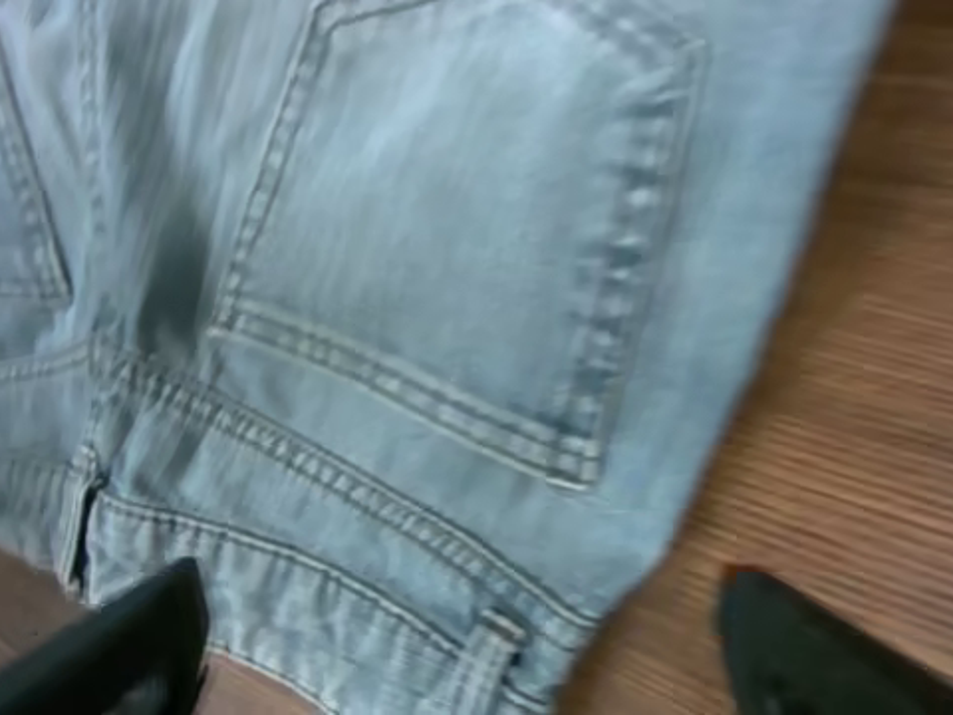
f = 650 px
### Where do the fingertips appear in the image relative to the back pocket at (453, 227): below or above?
Below

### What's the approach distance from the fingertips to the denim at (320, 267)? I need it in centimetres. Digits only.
13.6

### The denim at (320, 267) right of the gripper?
No

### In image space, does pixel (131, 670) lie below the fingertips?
Yes

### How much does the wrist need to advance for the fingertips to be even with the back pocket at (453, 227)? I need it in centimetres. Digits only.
12.4

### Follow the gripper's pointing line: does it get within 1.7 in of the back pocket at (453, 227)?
Yes

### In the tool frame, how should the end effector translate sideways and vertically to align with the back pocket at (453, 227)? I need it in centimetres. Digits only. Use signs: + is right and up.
[-0.8, 2.5]

